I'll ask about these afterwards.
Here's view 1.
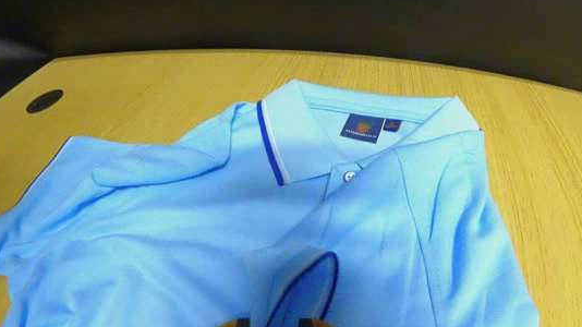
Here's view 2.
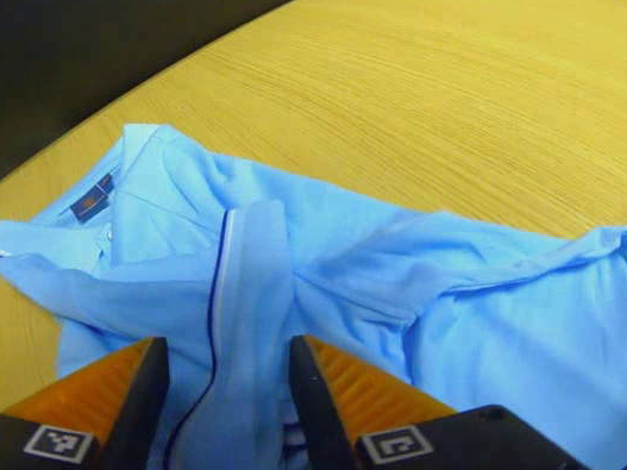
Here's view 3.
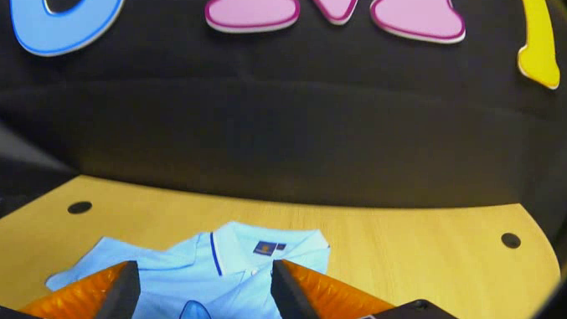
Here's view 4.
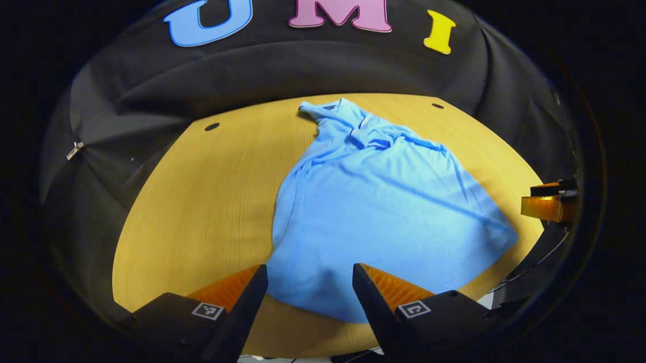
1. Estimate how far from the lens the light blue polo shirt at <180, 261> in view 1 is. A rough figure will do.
About 185 millimetres.
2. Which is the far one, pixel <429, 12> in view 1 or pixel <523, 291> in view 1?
Pixel <429, 12> in view 1.
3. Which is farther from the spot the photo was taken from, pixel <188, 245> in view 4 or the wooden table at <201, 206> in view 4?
The wooden table at <201, 206> in view 4.
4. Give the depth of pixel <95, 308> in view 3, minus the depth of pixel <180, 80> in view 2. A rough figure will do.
-242 millimetres.
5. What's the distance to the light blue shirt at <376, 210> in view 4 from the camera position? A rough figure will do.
About 220 millimetres.
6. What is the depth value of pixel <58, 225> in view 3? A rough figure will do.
About 345 millimetres.
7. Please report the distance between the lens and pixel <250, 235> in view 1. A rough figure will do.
About 199 millimetres.
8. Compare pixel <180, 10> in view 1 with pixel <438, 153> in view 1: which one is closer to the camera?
Pixel <438, 153> in view 1.
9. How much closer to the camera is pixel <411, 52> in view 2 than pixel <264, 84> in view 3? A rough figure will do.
111 millimetres.
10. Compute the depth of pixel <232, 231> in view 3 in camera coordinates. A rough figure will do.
About 408 millimetres.
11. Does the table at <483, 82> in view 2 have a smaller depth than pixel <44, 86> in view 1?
Yes.
